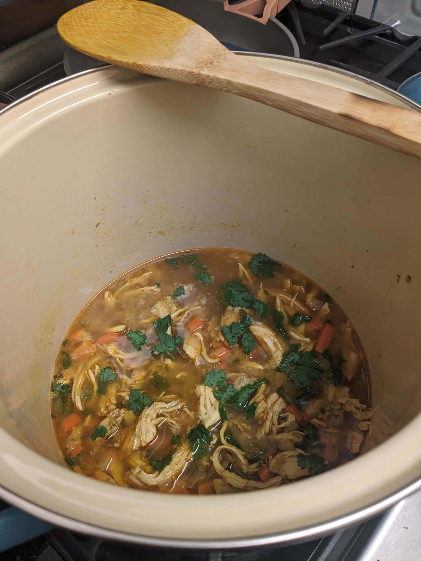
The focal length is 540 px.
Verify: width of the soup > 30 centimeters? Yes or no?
no

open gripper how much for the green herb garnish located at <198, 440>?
about 1.7 centimeters

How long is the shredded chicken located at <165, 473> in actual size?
about 4.3 centimeters

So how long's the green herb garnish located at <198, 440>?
about 2.5 centimeters

